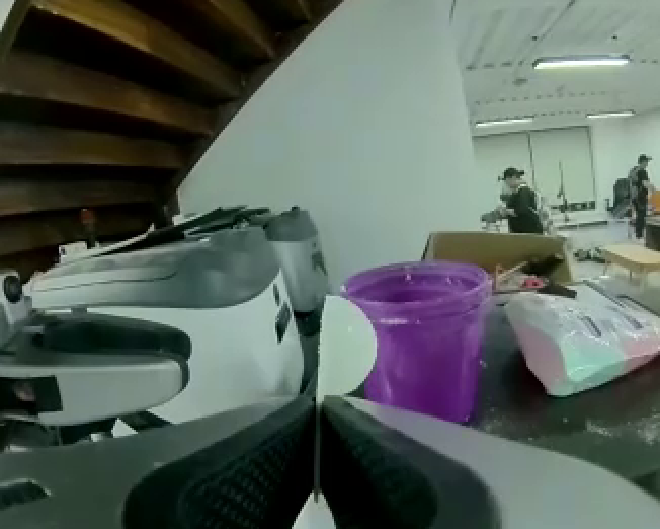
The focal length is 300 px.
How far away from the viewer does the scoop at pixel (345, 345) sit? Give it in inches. It's about 5.2in away.
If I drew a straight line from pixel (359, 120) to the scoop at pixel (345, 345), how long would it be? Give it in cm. Around 163.0cm, point to point.
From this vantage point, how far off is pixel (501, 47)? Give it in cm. Depth: 280.1cm.
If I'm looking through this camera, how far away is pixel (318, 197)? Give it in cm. Depth: 168.4cm.
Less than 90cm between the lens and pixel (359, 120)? nope
